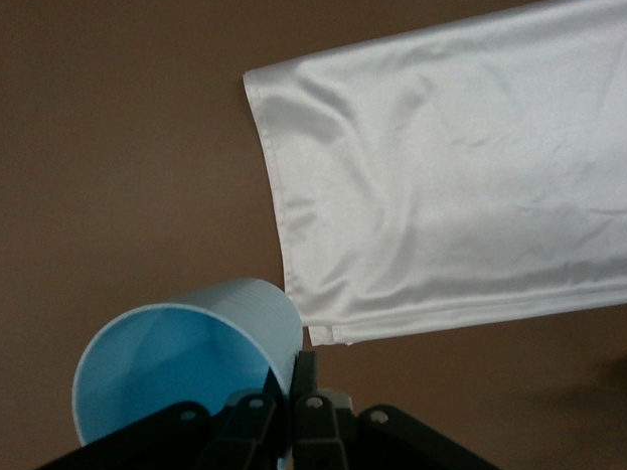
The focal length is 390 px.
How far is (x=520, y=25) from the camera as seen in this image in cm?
42.4

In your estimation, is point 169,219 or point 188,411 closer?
point 188,411

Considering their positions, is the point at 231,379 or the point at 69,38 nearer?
the point at 231,379

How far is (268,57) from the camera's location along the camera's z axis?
46.1 centimetres

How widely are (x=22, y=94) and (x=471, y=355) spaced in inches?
26.00

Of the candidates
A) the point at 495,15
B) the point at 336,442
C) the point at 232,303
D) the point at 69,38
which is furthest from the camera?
the point at 69,38

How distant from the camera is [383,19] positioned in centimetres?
44.2

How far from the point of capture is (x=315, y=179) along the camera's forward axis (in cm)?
47.4

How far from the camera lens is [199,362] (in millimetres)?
194

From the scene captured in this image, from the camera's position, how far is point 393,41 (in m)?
0.44

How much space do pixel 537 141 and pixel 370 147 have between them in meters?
0.19

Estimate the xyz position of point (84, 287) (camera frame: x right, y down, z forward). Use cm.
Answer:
(-31.2, 7.1, 53.0)

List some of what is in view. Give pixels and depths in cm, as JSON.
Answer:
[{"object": "blue cup", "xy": [175, 353], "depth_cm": 18.2}]

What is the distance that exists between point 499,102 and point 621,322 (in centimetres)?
30.4

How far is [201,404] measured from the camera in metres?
0.18

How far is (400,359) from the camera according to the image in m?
0.50

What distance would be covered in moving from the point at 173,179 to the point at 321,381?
32.5cm

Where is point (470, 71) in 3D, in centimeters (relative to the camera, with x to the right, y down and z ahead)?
(17.8, -18.5, 43.8)
